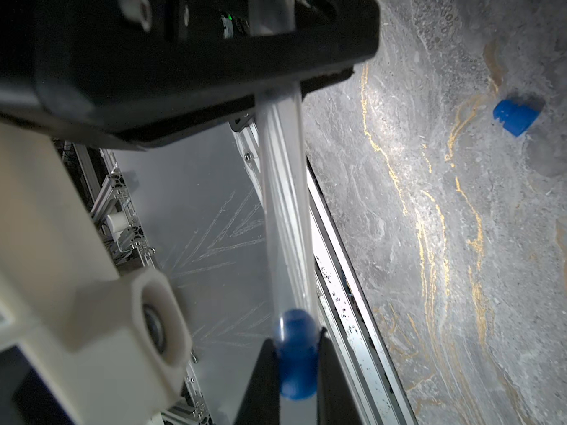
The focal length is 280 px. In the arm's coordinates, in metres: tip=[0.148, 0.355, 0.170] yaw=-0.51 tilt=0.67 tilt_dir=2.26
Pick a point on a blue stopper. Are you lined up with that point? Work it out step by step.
Blue stopper: pixel (517, 117)
Going straight down, the gripper lands at: (307, 357)
Offset right in the image ≈ 0.045 m
Offset up in the image ≈ 0.076 m
Image right, in the arm's axes = (cos(yaw), sin(yaw)) = (cos(-0.51), sin(-0.51)) = (0.873, -0.488)
Image up, in the arm's axes = (-sin(yaw), cos(yaw)) = (0.488, 0.873)
Move = offset right * image right + offset up * image up = 0.045 * (0.873, -0.488) + 0.076 * (0.488, 0.873) = (0.076, 0.044) m
Goal = tip + move = (0.148, 0.355) + (0.076, 0.044) = (0.224, 0.399) m
Distance to move = sqrt(0.076^2 + 0.044^2) = 0.088 m
Lined up (within 0.02 m)? 0.088 >= 0.02, so no
